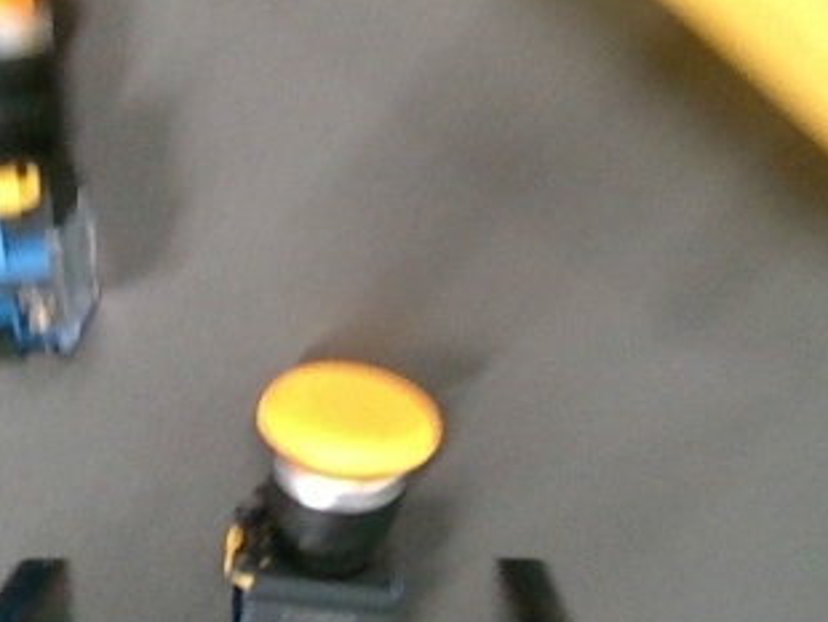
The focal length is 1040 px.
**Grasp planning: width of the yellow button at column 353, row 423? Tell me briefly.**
To grasp the yellow button at column 353, row 423, the gripper must open about 3.9cm.

